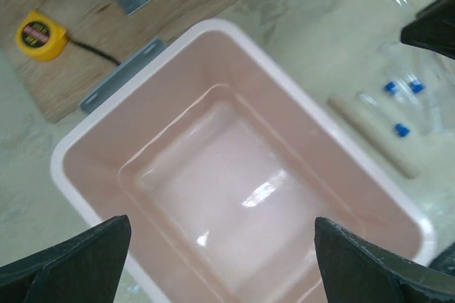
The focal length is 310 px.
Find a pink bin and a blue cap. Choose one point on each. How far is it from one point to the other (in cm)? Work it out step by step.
Pink bin: at (210, 154), depth: about 41.1 cm
Blue cap: at (402, 130), depth: about 40.5 cm
Difference in the image plane: about 25.5 cm
Depth difference = 41.1 - 40.5 = 0.6 cm
Total distance = sqrt(difference in the image plane^2 + depth difference^2) = sqrt(25.5^2 + 0.6^2) = 25.5 cm
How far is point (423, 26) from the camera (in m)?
0.24
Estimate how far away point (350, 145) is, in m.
0.27
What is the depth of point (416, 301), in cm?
6.5
